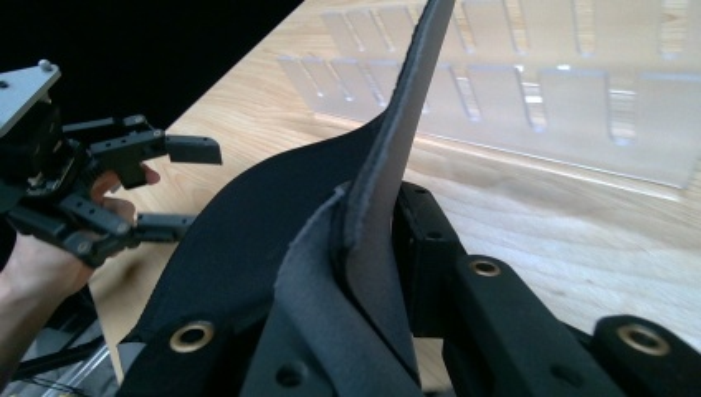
Seen from the camera, of the surface at 683,118 and the tray at 536,100 the further one is the tray at 536,100.
The surface at 605,257 lies at roughly 173 millimeters from the camera.
Along the camera's viewing axis, the surface at 98,90 is 738 millimeters out.
The surface at 594,176 lies at roughly 199 millimeters from the camera.
